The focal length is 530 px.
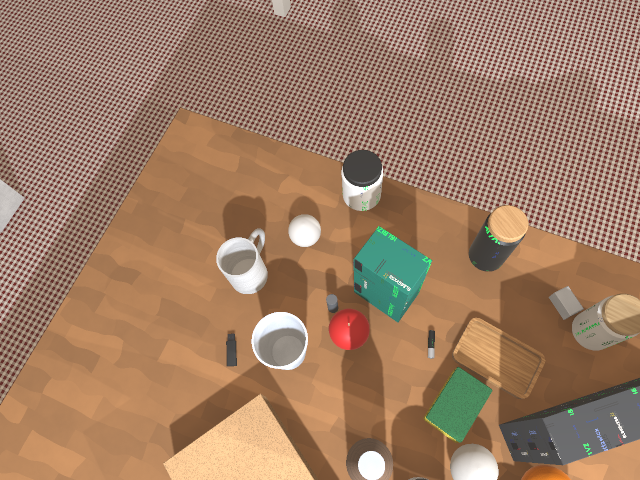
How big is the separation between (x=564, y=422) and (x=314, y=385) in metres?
0.374

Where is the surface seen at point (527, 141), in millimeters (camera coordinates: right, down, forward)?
(760, -361, 1924)

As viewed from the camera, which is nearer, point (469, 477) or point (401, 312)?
point (469, 477)

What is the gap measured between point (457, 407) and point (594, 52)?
182.3 centimetres

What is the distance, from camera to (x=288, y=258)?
0.926m

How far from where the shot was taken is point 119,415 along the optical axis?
84.5cm

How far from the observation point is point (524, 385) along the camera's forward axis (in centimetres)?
82.0

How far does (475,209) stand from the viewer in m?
0.938

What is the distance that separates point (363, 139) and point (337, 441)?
4.449ft

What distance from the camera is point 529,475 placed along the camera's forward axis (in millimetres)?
734

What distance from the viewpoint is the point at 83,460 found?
82.3cm

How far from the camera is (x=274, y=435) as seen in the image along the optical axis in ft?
2.507

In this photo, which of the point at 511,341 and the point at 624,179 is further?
the point at 624,179

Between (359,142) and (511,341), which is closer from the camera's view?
(511,341)

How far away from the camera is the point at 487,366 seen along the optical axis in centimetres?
83.4

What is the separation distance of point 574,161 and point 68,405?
1.762 meters

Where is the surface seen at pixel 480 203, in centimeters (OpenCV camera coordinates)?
(56.4, -12.8, 184.5)
